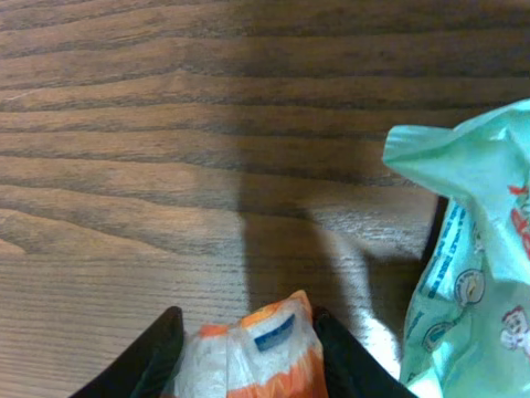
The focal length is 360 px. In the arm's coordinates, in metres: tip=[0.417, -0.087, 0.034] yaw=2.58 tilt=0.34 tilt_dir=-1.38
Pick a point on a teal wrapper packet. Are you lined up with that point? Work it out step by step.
Teal wrapper packet: at (505, 292)
Spot straight below the gripper: (241, 326)
Error right in the picture ≈ 0.065 m
Error up in the picture ≈ 0.013 m
Picture right, in the arm's axes = (cos(yaw), sin(yaw)) = (cos(2.58), sin(2.58)) = (-0.846, 0.533)
Picture up, in the arm's axes = (-sin(yaw), cos(yaw)) = (-0.533, -0.846)
Move = error right * picture right + error up * picture up = 0.065 * (-0.846, 0.533) + 0.013 * (-0.533, -0.846) = (-0.062, 0.024) m
Goal = tip + move = (0.417, -0.087) + (-0.062, 0.024) = (0.355, -0.063) m
Length of the move = sqrt((-0.062)^2 + 0.024^2) = 0.066 m
Lined up (within 0.02 m)? 0.066 >= 0.02, so no
